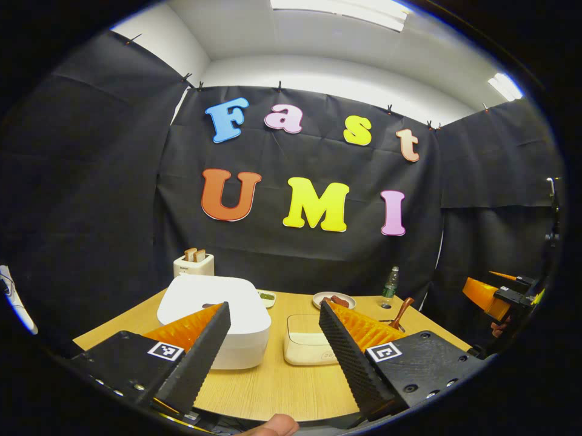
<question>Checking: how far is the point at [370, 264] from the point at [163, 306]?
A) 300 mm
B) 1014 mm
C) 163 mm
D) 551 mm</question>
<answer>B</answer>
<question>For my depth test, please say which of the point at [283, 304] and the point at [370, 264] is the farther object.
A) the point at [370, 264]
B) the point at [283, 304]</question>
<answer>A</answer>
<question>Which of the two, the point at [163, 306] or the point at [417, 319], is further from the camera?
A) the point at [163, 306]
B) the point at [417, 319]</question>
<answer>B</answer>
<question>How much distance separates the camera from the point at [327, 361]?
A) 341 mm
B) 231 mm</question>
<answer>A</answer>
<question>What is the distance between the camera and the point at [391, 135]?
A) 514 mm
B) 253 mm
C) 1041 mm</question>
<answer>C</answer>
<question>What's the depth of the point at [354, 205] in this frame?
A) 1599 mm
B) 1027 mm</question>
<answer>B</answer>
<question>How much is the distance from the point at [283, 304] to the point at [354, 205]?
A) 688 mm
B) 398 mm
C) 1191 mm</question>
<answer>A</answer>
